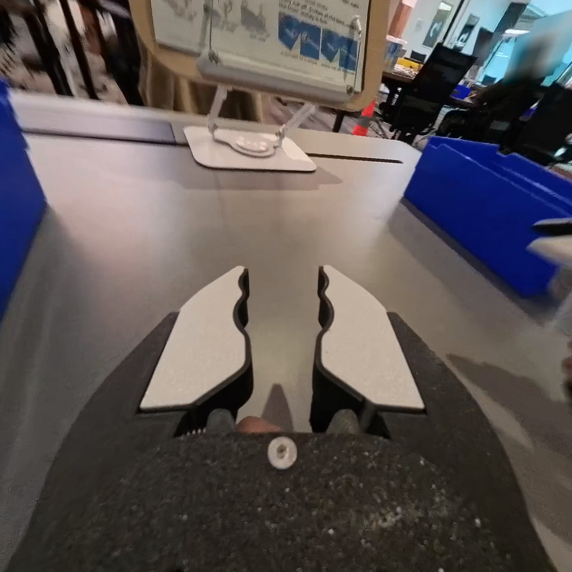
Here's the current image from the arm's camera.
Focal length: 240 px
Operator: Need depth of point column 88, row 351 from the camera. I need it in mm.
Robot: 166
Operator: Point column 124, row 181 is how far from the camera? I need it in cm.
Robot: 30.7
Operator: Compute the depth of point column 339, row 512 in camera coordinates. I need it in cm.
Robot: 4.1
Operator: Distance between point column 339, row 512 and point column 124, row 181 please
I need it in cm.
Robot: 38.3
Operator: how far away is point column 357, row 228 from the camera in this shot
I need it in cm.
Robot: 35.4
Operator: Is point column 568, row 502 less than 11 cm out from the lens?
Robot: no
